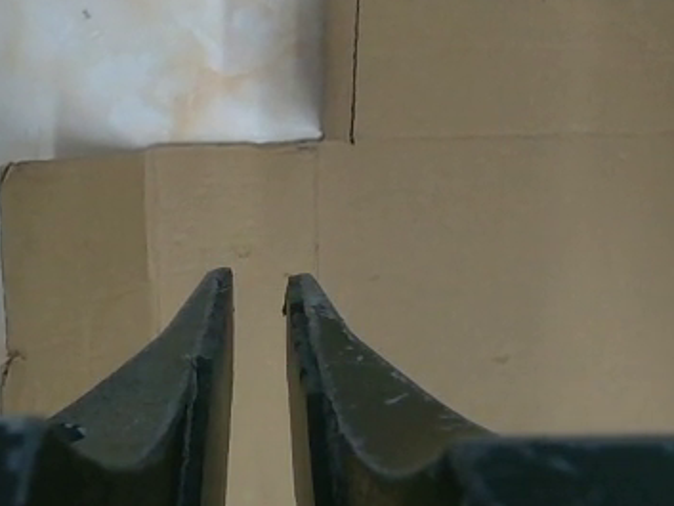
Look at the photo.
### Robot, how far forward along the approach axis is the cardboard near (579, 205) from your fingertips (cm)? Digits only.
11.9

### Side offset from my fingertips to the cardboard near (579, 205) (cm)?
right by 13.1

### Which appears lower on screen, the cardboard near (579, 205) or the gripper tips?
the gripper tips

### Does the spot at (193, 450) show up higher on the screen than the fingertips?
no

